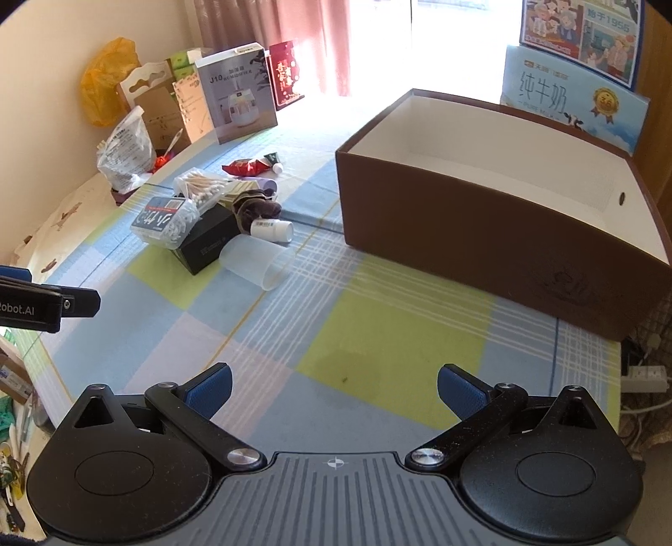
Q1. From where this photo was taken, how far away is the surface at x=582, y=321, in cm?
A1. 24.5 cm.

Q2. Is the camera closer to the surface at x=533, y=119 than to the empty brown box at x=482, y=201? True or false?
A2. False.

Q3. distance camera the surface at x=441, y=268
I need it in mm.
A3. 306 mm.

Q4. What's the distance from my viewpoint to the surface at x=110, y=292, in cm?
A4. 34.8 cm.

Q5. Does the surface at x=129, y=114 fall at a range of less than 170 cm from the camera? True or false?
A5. True.

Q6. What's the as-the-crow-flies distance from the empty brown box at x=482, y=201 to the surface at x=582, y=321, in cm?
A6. 17.1 cm.

